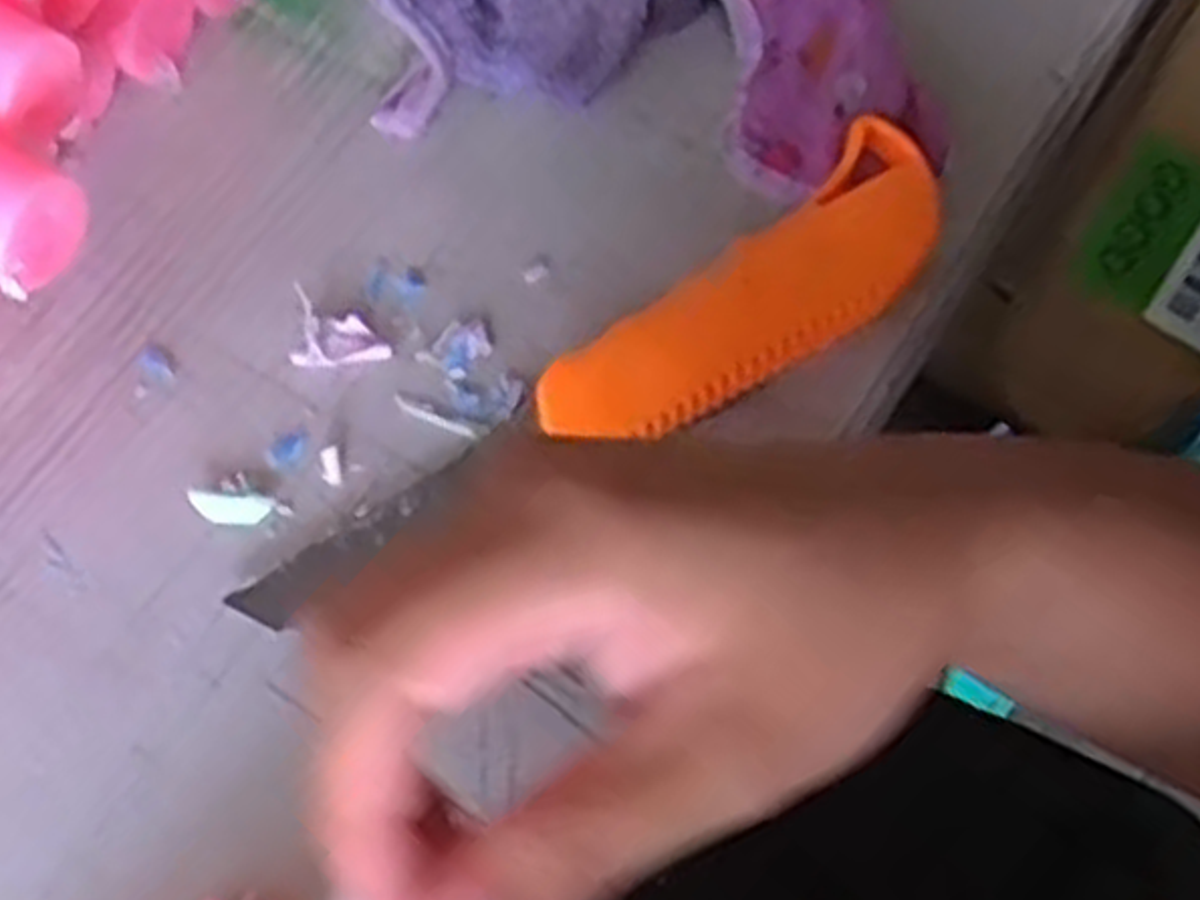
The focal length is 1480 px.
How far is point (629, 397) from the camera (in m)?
0.355
